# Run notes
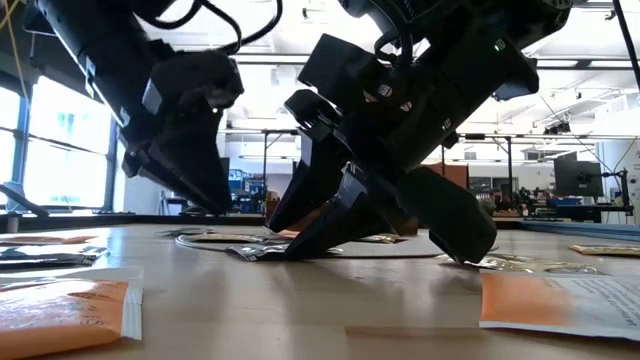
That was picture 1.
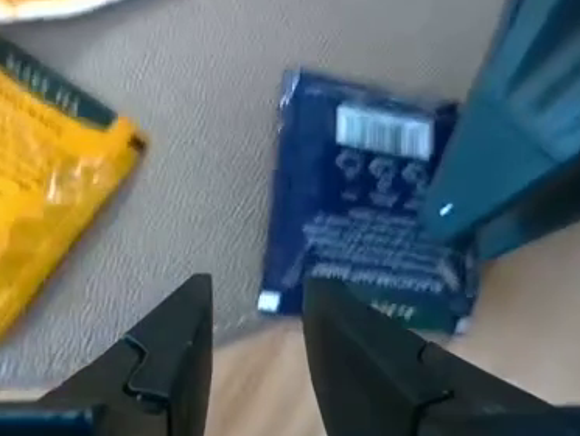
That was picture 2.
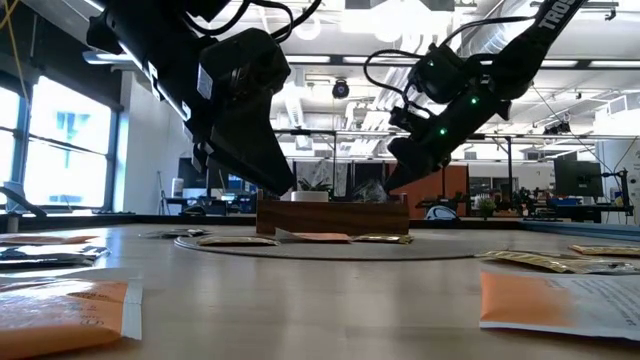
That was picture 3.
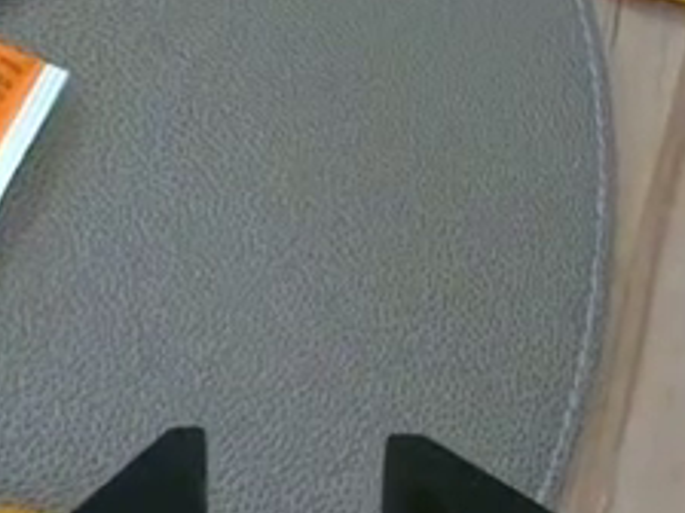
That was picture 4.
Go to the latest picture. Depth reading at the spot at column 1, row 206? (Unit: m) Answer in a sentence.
Measured from the camera, the spot at column 1, row 206 is 0.156 m away.

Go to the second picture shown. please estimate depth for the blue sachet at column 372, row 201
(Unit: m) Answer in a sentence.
The blue sachet at column 372, row 201 sits 0.156 m from the camera.

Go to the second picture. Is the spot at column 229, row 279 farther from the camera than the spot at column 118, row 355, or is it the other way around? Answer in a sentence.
In terms of distance to the camera, between the spot at column 229, row 279 and the spot at column 118, row 355 the larger belongs to the spot at column 229, row 279.

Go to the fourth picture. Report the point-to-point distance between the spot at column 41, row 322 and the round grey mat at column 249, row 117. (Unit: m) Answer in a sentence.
Measured point to point, the spot at column 41, row 322 and the round grey mat at column 249, row 117 are 0.055 m apart.

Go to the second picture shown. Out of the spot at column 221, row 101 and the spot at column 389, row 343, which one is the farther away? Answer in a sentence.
Of the two, the spot at column 221, row 101 and the spot at column 389, row 343, the farther is the spot at column 221, row 101.

